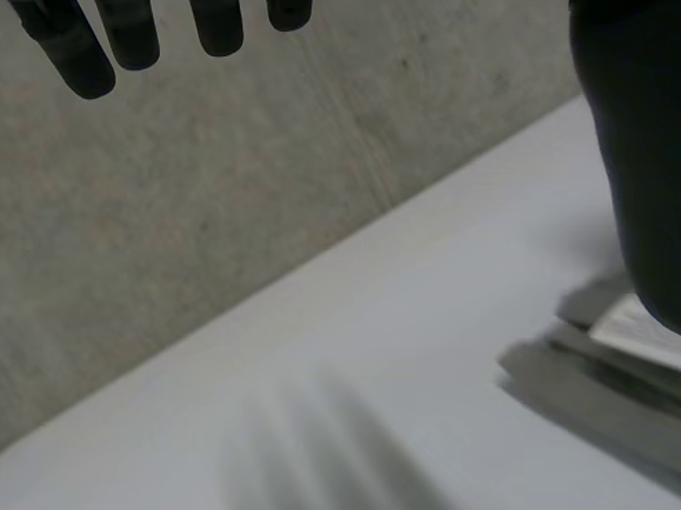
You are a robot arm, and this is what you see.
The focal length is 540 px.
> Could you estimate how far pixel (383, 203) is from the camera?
26.6 in
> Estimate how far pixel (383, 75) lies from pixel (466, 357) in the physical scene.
16.1 in
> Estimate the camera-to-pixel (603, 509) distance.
8.9 in
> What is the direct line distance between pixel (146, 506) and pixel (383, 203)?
17.0 in
